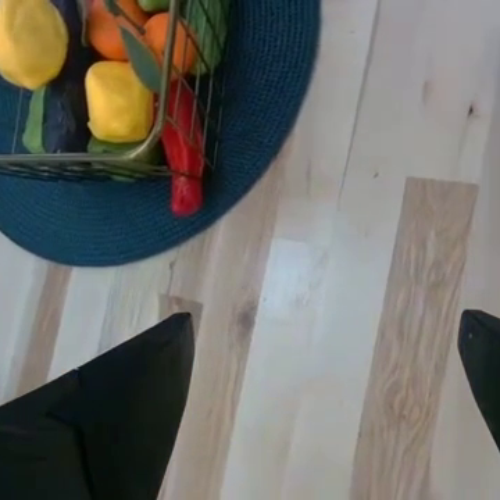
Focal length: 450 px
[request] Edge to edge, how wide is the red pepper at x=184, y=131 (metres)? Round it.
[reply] Close to 0.03 m.
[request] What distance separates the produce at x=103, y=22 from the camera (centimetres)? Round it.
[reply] 31 cm from the camera.
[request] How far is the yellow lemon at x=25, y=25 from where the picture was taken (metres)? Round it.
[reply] The camera is 0.30 m from the yellow lemon at x=25, y=25.
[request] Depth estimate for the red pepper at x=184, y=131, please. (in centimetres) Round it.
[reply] 32 cm, roughly.
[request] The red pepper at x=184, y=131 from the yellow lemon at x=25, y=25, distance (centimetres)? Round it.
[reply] About 13 cm, straight-line.
